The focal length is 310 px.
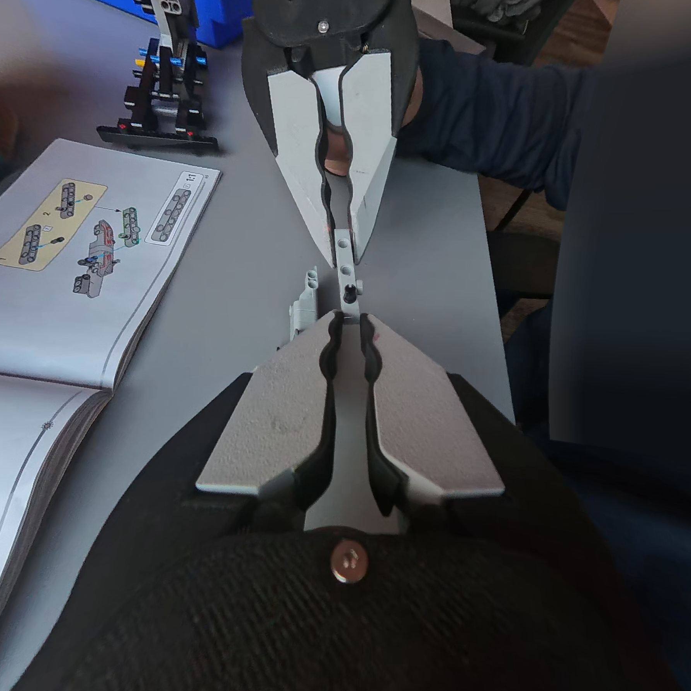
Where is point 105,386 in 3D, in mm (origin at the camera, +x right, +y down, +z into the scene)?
(-130, 22, 173)

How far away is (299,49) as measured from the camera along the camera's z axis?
15.9cm

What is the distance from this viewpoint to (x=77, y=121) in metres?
0.268

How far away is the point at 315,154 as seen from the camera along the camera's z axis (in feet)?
0.530

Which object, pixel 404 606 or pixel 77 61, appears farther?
pixel 77 61

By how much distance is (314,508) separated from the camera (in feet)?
0.536

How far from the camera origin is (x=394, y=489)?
70 millimetres

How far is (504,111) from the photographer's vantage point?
0.915ft

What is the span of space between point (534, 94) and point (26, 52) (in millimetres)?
476

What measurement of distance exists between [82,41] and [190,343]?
1.228 feet

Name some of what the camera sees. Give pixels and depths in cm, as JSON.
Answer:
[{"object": "light grey beam", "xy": [346, 270], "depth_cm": 15.6}, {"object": "grey table", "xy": [238, 294], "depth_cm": 21.5}, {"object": "sub-assembly", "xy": [306, 302], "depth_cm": 19.2}, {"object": "open instruction booklet", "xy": [82, 254], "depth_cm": 20.9}, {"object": "black partly built model", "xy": [162, 94], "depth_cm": 26.5}, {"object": "blue bin", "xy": [218, 5], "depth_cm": 31.4}]

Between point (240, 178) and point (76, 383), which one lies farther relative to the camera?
point (240, 178)

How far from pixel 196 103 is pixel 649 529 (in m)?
0.427

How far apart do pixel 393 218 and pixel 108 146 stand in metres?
0.242

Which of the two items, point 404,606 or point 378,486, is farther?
point 378,486

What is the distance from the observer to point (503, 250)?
15.14 inches

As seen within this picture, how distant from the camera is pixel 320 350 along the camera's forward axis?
10.5 centimetres

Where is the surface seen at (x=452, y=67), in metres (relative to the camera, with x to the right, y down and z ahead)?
(0.090, -0.233, 0.258)
